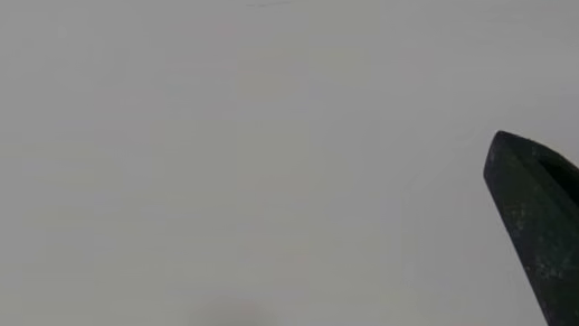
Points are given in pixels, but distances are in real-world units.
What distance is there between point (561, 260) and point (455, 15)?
8.84 inches

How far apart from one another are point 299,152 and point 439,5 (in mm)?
109

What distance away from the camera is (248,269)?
0.217 meters

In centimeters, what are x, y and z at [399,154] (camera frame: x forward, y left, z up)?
(25.6, -3.6, 0.3)

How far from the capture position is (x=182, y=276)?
0.701 ft

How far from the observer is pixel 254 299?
0.210 m

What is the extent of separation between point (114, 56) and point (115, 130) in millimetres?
45

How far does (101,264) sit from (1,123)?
8.0cm

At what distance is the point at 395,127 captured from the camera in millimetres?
265

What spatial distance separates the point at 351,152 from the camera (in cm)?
25.5

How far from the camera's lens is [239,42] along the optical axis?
29.8 centimetres

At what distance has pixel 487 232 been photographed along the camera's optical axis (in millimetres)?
233

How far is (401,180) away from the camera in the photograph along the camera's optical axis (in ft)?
0.809

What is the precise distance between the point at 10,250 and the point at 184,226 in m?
0.056

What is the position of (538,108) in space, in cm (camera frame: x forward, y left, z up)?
(27.5, -8.6, 1.9)

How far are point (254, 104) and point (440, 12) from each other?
0.097m

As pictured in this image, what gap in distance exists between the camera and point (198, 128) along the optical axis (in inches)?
10.22

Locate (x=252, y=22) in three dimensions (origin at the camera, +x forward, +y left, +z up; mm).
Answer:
(307, 17, 59)
